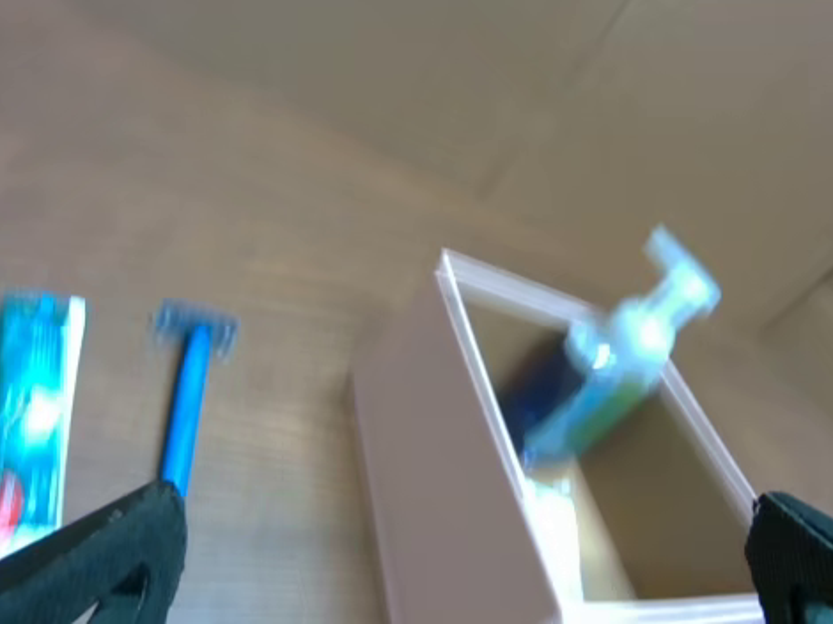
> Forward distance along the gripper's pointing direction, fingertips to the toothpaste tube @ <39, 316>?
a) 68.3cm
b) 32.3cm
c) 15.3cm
c
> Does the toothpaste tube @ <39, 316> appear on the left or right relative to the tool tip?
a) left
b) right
a
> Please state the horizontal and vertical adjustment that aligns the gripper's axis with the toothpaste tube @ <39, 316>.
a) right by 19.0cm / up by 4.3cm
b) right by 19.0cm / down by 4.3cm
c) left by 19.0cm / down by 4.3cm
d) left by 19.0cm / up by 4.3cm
c
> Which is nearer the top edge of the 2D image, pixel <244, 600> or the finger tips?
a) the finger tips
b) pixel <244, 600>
a
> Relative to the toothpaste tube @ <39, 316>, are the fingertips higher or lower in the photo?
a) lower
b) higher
a
